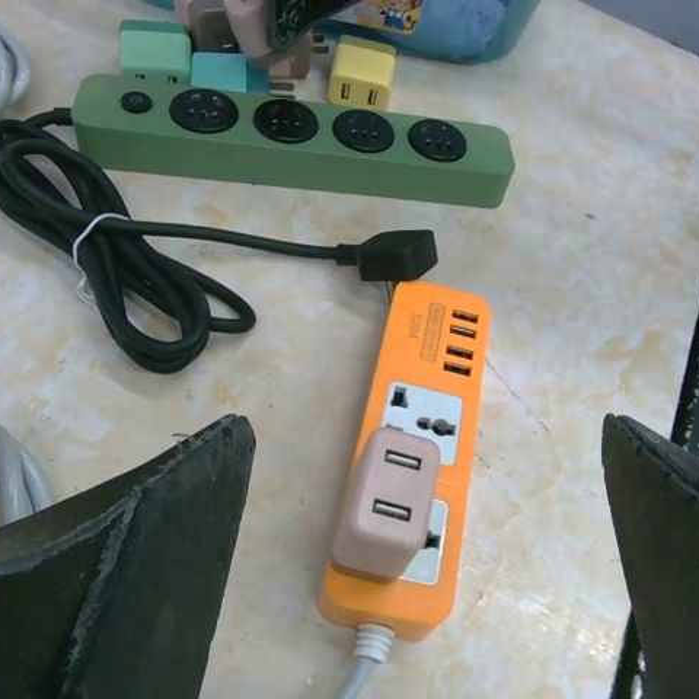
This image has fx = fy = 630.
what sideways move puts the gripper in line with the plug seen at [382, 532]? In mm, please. left 13 mm
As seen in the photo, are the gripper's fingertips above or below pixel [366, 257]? below
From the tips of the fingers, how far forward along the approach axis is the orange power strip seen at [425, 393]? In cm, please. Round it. approx. 8 cm
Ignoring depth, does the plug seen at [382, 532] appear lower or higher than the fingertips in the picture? lower
